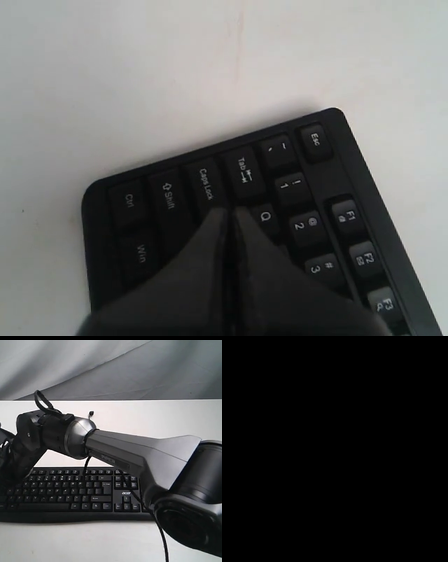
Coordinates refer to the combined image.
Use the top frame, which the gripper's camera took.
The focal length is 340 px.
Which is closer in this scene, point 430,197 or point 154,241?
point 154,241

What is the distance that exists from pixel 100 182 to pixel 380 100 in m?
0.16

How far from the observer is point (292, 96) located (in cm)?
19.9

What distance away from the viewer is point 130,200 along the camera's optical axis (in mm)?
165

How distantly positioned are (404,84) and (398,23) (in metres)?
0.04

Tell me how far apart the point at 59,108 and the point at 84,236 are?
0.08 meters

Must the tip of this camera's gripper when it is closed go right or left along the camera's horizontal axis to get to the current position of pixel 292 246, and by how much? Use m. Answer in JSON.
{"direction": "right", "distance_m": 0.029}

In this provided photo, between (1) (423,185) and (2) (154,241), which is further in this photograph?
(1) (423,185)

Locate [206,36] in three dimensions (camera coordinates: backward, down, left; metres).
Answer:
(-0.212, -0.072, 0.010)

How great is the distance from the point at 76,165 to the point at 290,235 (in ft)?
0.39

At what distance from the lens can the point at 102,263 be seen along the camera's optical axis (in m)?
0.16

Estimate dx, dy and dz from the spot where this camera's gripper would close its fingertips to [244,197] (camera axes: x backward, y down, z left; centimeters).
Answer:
(-4.2, -1.3, -0.8)

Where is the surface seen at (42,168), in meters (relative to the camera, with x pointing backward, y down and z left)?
(-0.190, 0.008, 0.099)

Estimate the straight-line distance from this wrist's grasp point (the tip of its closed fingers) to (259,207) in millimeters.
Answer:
44

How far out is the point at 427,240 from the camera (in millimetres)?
174

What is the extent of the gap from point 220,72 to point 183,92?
25 mm

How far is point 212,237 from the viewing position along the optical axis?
9.3 centimetres

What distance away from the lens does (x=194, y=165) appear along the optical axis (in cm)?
16.8

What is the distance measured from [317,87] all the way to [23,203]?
173mm

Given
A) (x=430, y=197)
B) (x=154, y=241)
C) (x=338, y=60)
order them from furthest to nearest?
(x=338, y=60) → (x=430, y=197) → (x=154, y=241)

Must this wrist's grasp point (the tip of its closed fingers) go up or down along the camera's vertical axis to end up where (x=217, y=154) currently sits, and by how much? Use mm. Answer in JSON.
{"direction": "up", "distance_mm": 34}

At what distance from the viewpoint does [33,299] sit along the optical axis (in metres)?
0.17

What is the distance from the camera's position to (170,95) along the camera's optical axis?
201 mm

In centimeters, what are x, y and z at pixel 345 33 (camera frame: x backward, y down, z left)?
(-21.0, -7.3, -7.4)

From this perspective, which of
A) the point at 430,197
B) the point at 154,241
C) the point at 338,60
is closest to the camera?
the point at 154,241

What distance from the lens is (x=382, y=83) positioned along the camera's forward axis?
200mm
